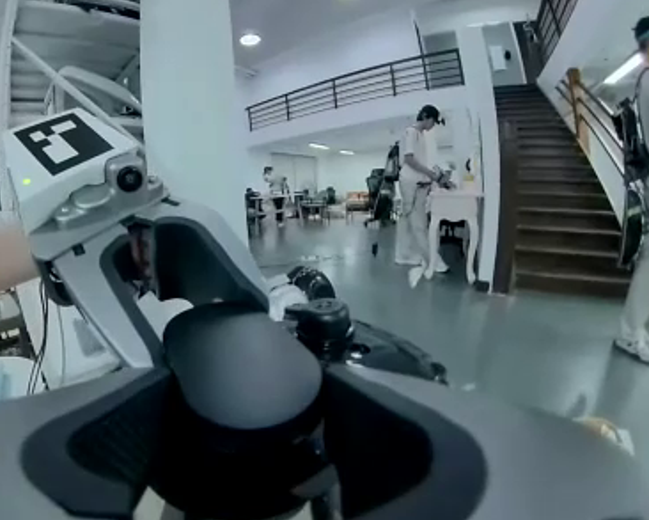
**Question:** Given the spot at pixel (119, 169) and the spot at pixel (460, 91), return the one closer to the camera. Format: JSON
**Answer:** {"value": "spot at pixel (119, 169)"}

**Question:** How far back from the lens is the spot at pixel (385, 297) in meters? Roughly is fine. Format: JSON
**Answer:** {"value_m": 2.2}

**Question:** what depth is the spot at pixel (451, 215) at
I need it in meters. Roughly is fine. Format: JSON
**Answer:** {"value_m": 2.3}

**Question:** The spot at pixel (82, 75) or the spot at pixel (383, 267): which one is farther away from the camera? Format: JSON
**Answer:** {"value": "spot at pixel (383, 267)"}

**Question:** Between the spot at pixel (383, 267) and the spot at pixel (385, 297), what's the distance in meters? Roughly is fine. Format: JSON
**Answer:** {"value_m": 0.7}

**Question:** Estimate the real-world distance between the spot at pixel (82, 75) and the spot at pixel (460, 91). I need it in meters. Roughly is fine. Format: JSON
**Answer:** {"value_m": 6.3}

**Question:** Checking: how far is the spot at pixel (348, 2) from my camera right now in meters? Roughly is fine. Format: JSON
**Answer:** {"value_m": 4.5}

